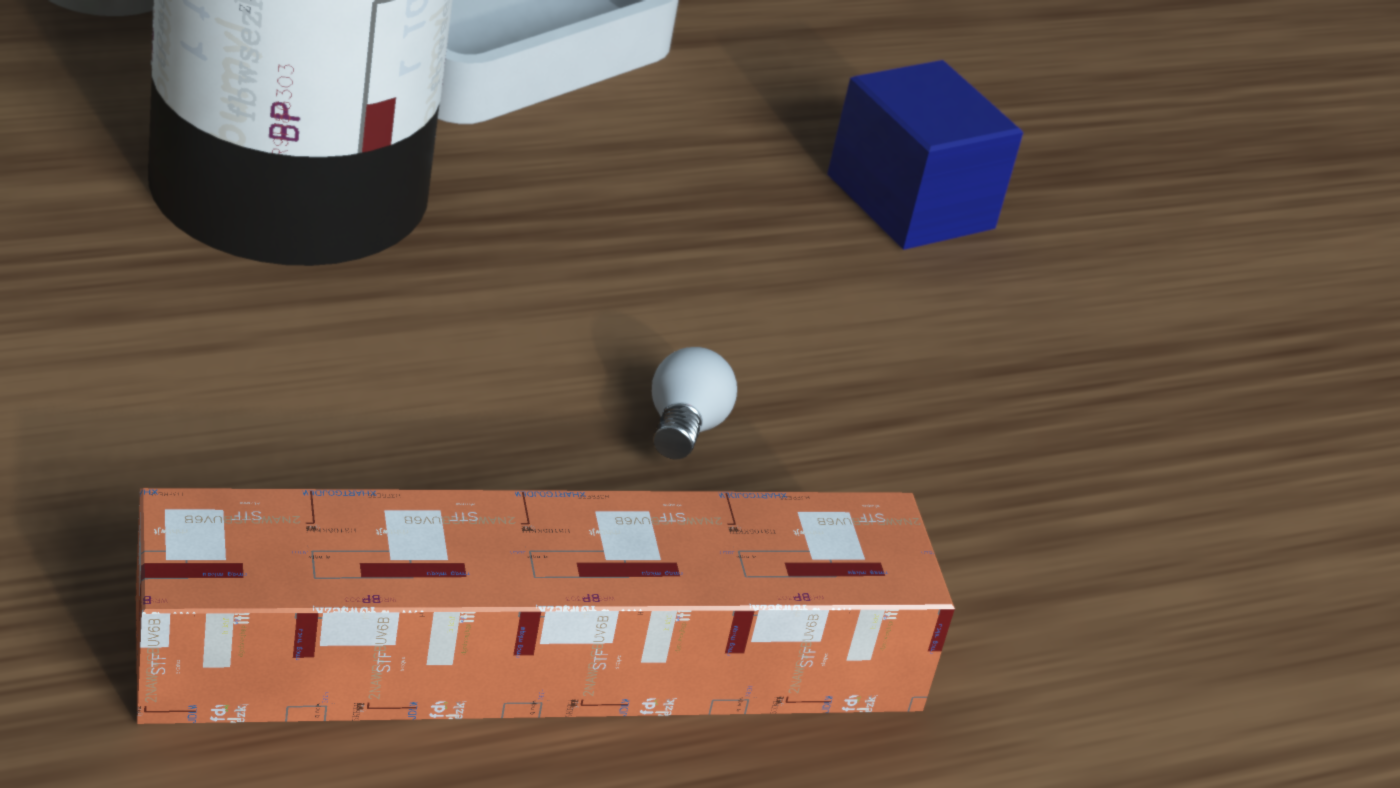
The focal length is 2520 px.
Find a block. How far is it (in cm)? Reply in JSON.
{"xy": [924, 153], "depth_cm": 80.2}
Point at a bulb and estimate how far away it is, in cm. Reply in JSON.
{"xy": [690, 398], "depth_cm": 71.4}
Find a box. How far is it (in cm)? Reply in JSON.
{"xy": [531, 604], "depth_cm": 60.9}
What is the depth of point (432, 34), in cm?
74.2
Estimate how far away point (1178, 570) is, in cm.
72.1
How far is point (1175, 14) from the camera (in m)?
0.986
